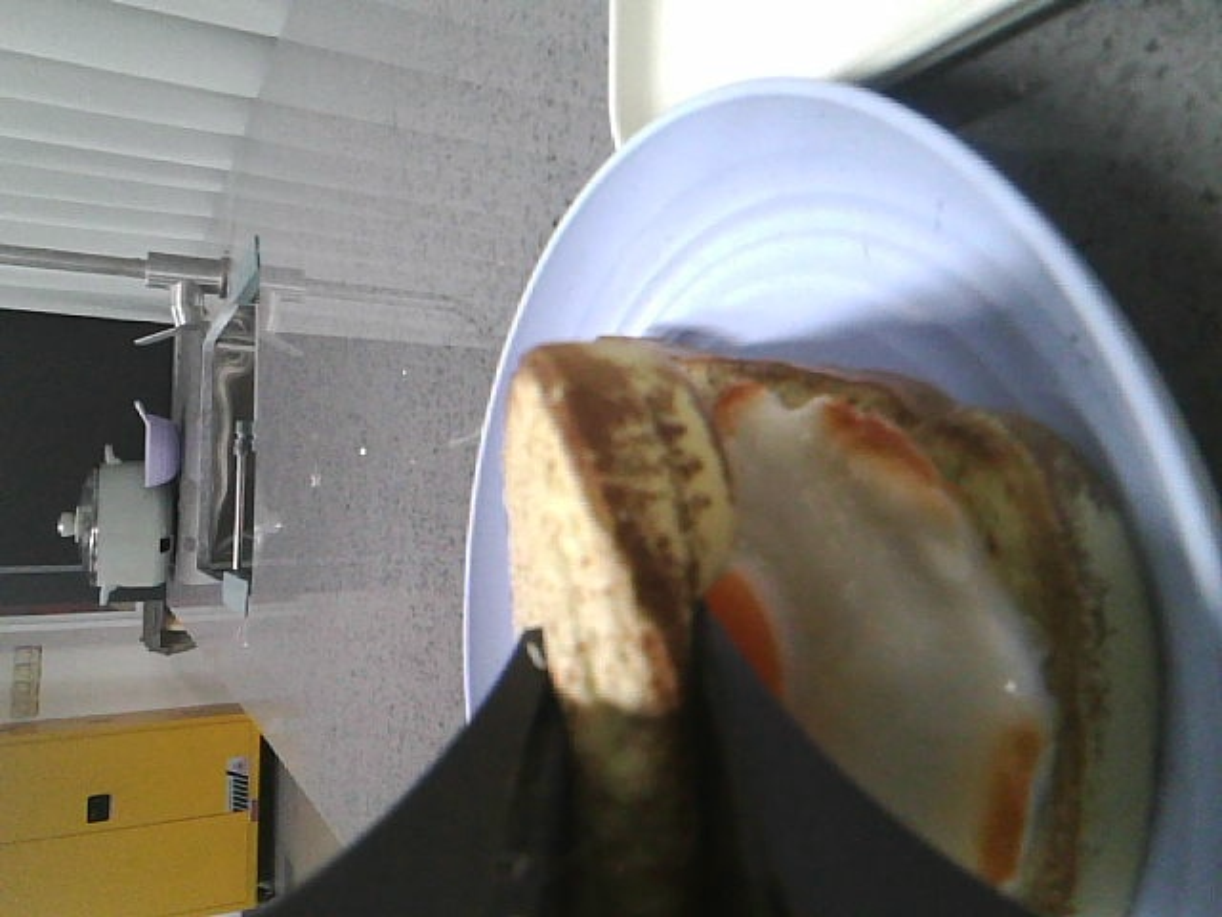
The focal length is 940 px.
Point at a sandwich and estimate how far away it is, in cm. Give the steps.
Position in the image: (913, 562)
Endpoints: (517, 625), (1147, 627)
Apparent size = sqrt((1147 - 517)^2 + (627 - 625)^2) = 630 px
True size: about 7.6 cm
Depth = focal length * true size / apparent size = 940 * 7.6 / 630 = 11.3 cm
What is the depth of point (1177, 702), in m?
0.111
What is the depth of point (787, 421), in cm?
13.2
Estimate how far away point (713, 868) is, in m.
0.082
